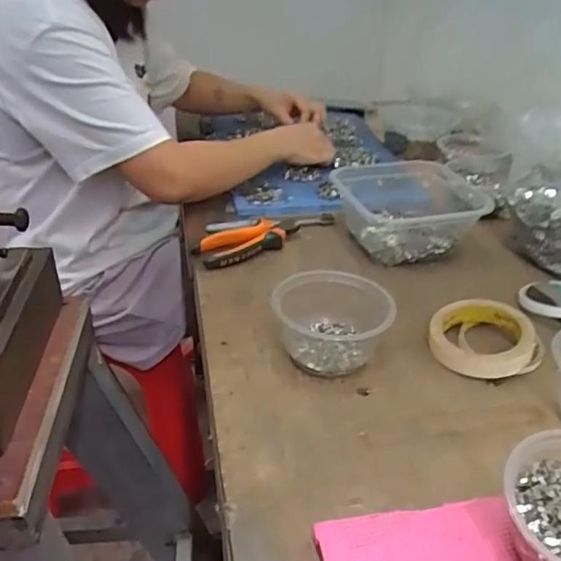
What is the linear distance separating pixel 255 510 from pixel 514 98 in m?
0.99

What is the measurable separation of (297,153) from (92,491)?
77.3 cm

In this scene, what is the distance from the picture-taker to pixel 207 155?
843mm

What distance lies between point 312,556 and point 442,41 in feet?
3.12

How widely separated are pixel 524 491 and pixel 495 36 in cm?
91.2

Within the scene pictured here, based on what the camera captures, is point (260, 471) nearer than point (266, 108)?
Yes

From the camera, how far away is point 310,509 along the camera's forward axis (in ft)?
1.39

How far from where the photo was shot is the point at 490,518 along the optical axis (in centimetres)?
40.3

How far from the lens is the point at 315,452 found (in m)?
0.46

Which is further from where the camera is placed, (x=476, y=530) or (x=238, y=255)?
(x=238, y=255)

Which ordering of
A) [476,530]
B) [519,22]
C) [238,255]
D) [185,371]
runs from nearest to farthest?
[476,530] < [238,255] < [519,22] < [185,371]

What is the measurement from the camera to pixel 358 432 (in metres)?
0.48

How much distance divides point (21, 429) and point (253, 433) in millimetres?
219

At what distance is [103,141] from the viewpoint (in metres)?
0.75

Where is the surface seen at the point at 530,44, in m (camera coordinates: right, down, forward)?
(0.439, -0.414, 1.001)

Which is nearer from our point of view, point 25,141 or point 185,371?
point 25,141

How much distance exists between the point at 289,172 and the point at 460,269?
1.055 ft

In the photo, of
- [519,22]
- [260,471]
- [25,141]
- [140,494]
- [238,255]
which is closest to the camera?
[260,471]

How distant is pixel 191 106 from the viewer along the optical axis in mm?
1122

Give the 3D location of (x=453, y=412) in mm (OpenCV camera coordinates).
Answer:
(154, 117, 507)

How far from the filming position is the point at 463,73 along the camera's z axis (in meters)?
1.10

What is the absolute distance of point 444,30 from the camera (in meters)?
1.02

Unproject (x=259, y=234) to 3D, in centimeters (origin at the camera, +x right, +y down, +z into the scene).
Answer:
(-2.7, -5.8, 72.9)
